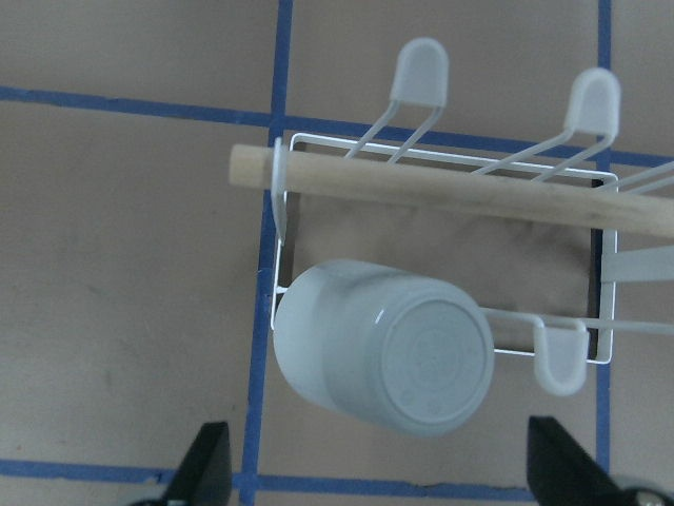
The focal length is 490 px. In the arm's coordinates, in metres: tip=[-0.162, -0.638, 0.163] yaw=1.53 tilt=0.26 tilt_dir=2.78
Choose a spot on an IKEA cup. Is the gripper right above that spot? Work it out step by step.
IKEA cup: at (384, 348)
Going straight down, the gripper lands at: (370, 424)
Gap right in the picture ≈ 0.004 m
Gap up in the picture ≈ 0.027 m
Picture right, in the arm's axes = (cos(yaw), sin(yaw)) = (cos(1.53), sin(1.53)) = (0.041, 0.999)
Picture up, in the arm's axes = (-sin(yaw), cos(yaw)) = (-0.999, 0.041)
Move = gap right × picture right + gap up × picture up = 0.004 × (0.041, 0.999) + 0.027 × (-0.999, 0.041) = (-0.027, 0.005) m
Target = tip + move = (-0.162, -0.638) + (-0.027, 0.005) = (-0.189, -0.633) m
Distance to move = √((-0.027)² + 0.005²) = 0.027 m
Lined up (within 0.02 m)? 0.027 ≥ 0.02, so no
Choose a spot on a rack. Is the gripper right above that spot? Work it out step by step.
Rack: at (440, 157)
Going straight down, the gripper lands at: (370, 424)
Gap right in the picture ≈ 0.071 m
Gap up in the picture ≈ 0.149 m
Picture right, in the arm's axes = (cos(yaw), sin(yaw)) = (cos(1.53), sin(1.53)) = (0.041, 0.999)
Picture up, in the arm's axes = (-sin(yaw), cos(yaw)) = (-0.999, 0.041)
Move = gap right × picture right + gap up × picture up = 0.071 × (0.041, 0.999) + 0.149 × (-0.999, 0.041) = (-0.146, 0.077) m
Target = tip + move = (-0.162, -0.638) + (-0.146, 0.077) = (-0.308, -0.561) m
Distance to move = √((-0.146)² + 0.077²) = 0.165 m
Lined up (within 0.02 m)? 0.165 ≥ 0.02, so no
